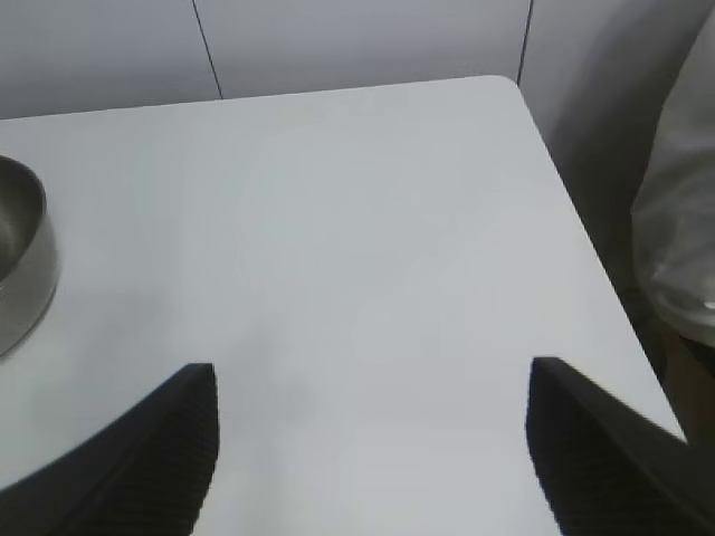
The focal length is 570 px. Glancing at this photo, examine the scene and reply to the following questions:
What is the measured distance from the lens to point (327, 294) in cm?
43.6

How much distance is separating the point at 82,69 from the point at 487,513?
628 millimetres

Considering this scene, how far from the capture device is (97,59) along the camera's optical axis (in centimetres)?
65.4

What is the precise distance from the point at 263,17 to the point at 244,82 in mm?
83

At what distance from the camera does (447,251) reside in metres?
0.460

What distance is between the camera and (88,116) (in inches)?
23.92

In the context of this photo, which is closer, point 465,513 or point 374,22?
point 465,513

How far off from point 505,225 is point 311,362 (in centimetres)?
20.1

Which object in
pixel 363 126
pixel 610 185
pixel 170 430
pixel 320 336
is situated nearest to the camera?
pixel 170 430

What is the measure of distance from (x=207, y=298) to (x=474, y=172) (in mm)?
262

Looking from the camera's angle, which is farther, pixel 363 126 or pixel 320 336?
pixel 363 126

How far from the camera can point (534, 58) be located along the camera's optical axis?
2.183ft

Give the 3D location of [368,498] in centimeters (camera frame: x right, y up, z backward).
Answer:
(0.4, -14.1, -33.4)

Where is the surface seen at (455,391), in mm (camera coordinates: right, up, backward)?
(62, -89, -378)

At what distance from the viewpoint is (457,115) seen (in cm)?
58.8

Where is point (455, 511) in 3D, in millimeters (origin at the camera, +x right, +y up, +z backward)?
(53, -146, -328)

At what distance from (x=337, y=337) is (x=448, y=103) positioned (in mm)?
312

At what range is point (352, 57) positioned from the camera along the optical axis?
658 millimetres

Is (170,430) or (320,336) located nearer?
(170,430)

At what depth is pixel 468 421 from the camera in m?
0.364

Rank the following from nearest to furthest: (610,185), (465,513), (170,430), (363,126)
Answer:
1. (170,430)
2. (465,513)
3. (363,126)
4. (610,185)

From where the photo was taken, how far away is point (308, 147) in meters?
0.560

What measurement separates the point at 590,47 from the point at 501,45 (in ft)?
0.330
